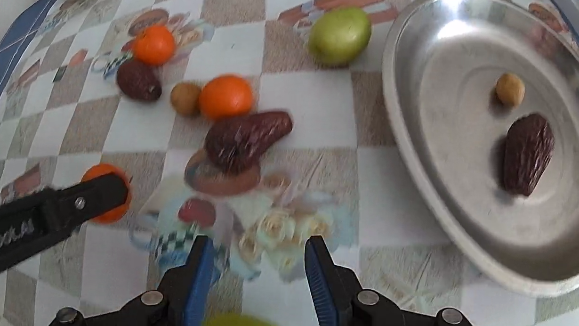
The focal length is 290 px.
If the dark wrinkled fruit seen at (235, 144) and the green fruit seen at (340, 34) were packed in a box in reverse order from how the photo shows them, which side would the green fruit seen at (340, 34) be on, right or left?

left

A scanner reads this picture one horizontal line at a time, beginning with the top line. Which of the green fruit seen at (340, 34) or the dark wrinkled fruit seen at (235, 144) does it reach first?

the green fruit

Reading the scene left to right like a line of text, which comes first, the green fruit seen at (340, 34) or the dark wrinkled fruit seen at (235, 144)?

the dark wrinkled fruit

